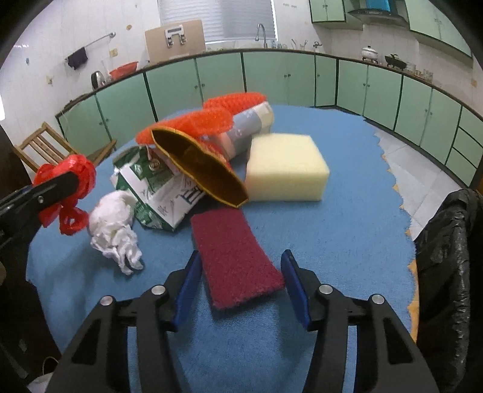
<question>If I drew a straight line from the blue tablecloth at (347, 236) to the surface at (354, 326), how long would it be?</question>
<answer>76 mm</answer>
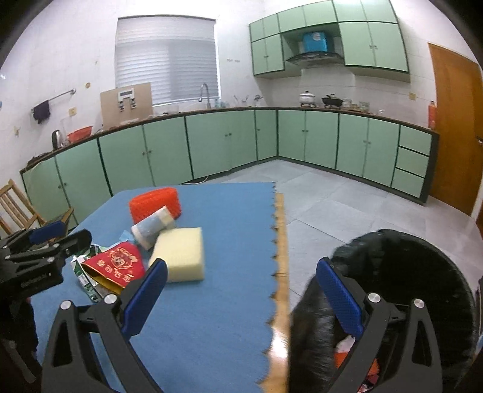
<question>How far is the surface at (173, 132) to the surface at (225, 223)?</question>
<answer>1566 mm</answer>
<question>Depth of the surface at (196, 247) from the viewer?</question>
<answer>251 mm</answer>
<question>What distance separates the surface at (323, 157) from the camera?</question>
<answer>2090 mm</answer>
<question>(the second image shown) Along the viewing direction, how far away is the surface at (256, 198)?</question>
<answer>443 mm</answer>
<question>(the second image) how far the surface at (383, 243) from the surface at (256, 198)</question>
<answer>299 mm</answer>
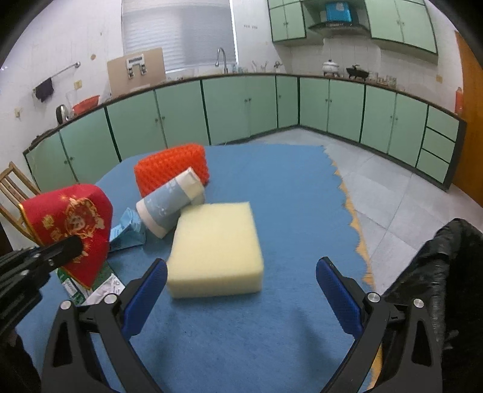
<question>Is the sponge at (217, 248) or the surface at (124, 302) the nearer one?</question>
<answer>The surface at (124, 302)</answer>
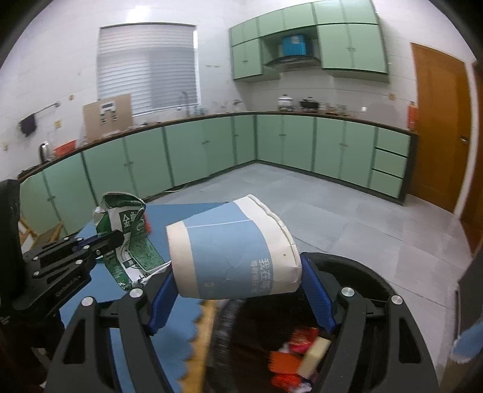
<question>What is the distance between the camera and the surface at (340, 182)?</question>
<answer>1920 mm</answer>
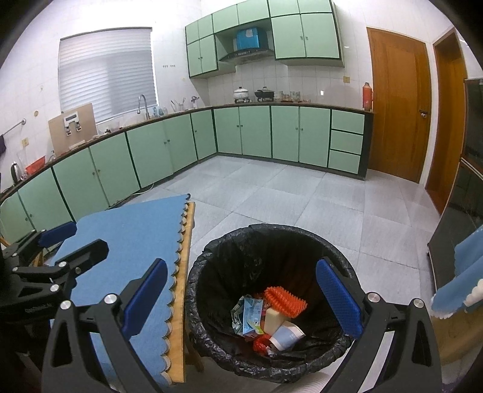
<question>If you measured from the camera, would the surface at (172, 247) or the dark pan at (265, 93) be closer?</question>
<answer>The surface at (172, 247)</answer>
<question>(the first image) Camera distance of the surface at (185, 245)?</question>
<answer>149 mm</answer>
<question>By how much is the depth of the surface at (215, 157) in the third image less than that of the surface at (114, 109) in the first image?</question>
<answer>722 mm</answer>
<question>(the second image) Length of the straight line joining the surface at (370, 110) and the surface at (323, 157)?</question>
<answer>987 mm</answer>
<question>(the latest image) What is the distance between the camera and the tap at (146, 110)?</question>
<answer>2012 mm</answer>
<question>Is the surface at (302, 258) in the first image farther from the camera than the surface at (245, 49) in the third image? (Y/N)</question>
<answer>N</answer>
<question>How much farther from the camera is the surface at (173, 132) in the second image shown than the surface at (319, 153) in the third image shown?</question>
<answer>1252 mm</answer>
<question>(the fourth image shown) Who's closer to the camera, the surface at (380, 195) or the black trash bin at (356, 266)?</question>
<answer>The black trash bin at (356, 266)</answer>
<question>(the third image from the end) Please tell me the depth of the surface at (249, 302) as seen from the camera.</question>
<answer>137 mm</answer>
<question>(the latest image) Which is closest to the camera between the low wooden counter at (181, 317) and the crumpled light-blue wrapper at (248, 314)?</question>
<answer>The low wooden counter</answer>
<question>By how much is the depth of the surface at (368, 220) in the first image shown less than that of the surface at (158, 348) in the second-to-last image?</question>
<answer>58 mm</answer>
